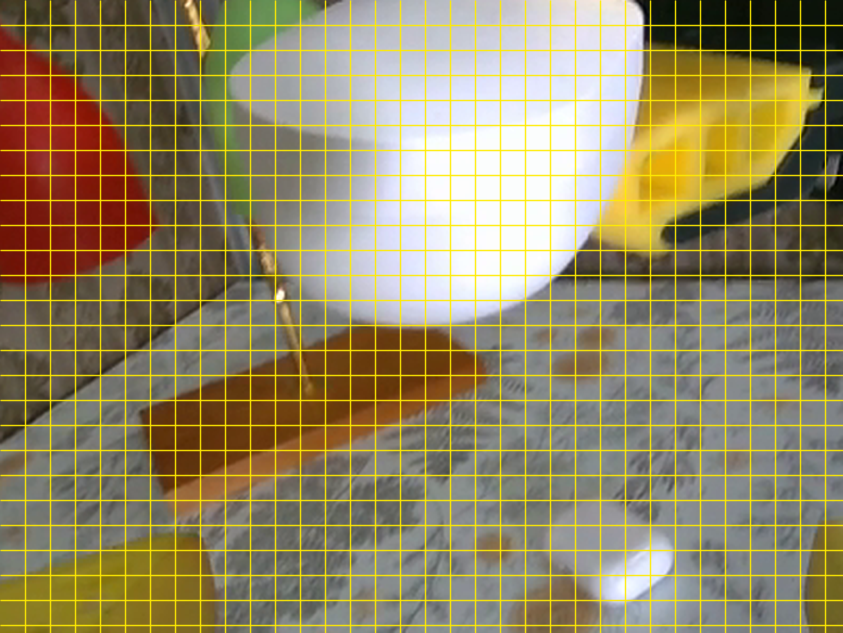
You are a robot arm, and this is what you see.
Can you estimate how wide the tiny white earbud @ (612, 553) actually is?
5.3 cm
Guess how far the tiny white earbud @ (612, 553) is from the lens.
36.3 cm
